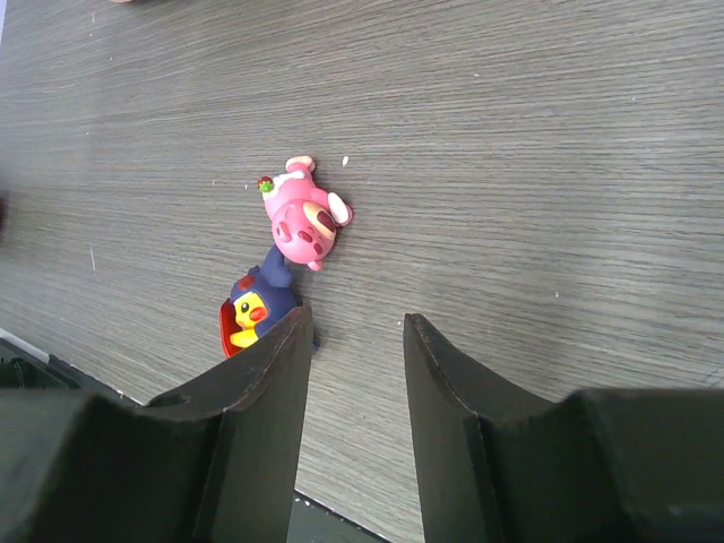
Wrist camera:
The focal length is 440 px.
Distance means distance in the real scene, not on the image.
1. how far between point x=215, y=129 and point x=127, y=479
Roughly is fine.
0.31 meters
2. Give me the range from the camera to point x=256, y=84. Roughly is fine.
0.30 meters
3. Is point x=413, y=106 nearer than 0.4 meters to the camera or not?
Yep
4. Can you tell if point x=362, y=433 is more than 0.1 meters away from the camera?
Yep
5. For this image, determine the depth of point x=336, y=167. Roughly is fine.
0.25 meters
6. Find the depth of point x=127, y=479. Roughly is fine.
0.04 meters
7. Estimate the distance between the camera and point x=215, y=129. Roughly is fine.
0.32 meters
